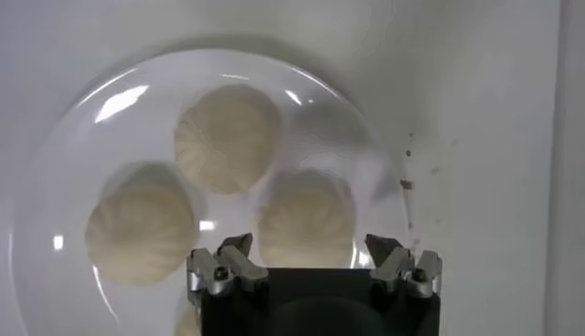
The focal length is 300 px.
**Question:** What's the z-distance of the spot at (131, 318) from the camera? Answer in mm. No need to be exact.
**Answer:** ~252 millimeters.

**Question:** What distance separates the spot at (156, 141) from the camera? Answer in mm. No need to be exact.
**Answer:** ~246 millimeters.

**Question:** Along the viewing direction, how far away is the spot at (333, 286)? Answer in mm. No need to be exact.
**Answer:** ~148 millimeters.

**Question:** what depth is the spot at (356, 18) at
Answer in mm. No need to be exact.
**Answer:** ~268 millimeters.

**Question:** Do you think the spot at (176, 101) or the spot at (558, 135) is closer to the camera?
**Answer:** The spot at (176, 101).

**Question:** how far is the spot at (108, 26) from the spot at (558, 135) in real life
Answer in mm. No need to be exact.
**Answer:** ~422 millimeters.

